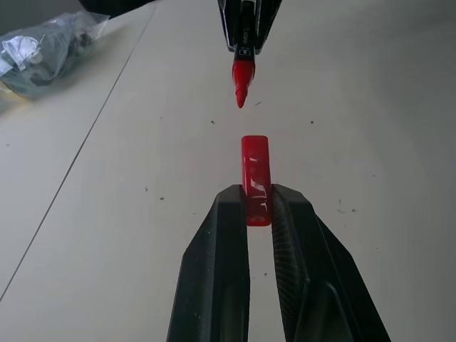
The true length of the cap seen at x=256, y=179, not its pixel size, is 1.4 inches.
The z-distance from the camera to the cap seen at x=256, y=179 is 3.9 inches.
